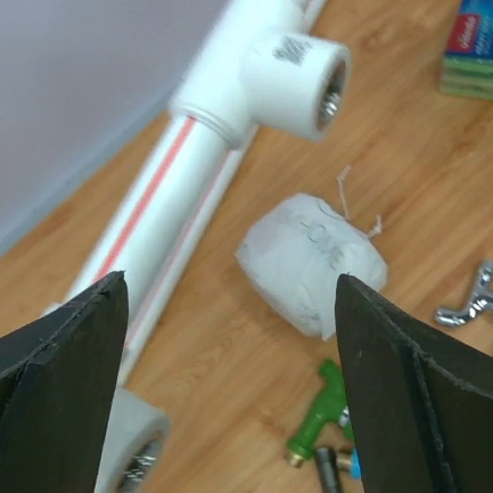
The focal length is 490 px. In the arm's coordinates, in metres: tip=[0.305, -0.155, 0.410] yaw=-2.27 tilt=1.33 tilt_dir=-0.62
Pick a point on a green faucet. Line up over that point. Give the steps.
Green faucet: at (328, 407)
Spot straight below the gripper: (356, 399)
Offset right in the image ~ -0.026 m
Offset up in the image ~ -0.008 m
Image right, in the arm's axes = (cos(yaw), sin(yaw)) = (cos(-2.27), sin(-2.27)) = (-0.644, -0.765)
Image up, in the arm's axes = (-sin(yaw), cos(yaw)) = (0.765, -0.644)
Move = offset right * image right + offset up * image up = -0.026 * (-0.644, -0.765) + (-0.008) * (0.765, -0.644) = (0.011, 0.025) m
Goal = tip + move = (0.305, -0.155) + (0.011, 0.025) = (0.316, -0.130) m
Length of the move = sqrt(0.011**2 + 0.025**2) = 0.027 m
Lined up before the move (within 0.02 m)? 0.027 >= 0.02, so no
